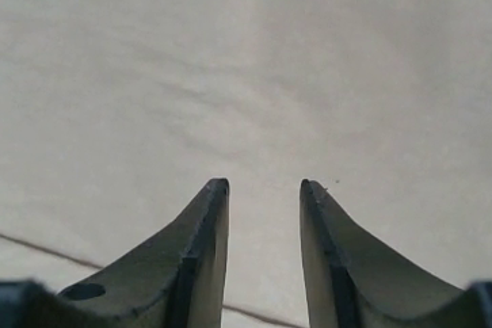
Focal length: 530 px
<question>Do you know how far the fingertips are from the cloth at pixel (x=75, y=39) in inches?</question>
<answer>8.1</answer>
